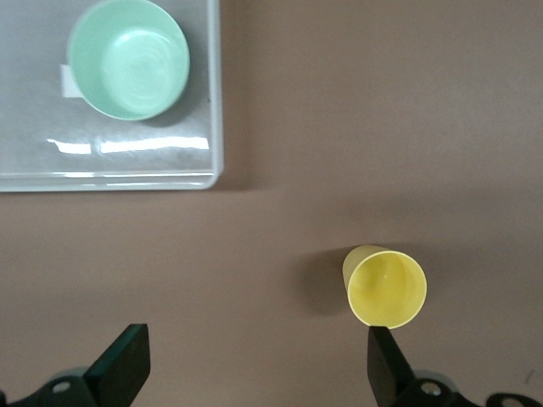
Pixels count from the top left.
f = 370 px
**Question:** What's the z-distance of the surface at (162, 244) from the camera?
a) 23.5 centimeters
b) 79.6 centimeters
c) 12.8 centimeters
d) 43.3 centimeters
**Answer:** d

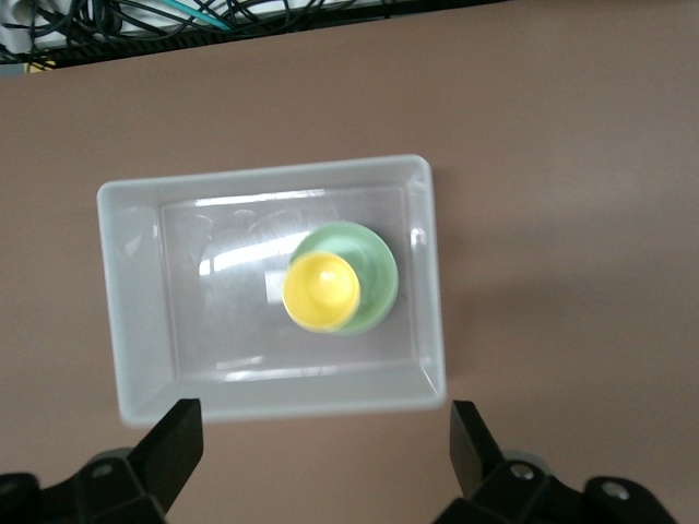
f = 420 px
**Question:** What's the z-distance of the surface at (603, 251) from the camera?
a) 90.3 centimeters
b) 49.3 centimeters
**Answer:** b

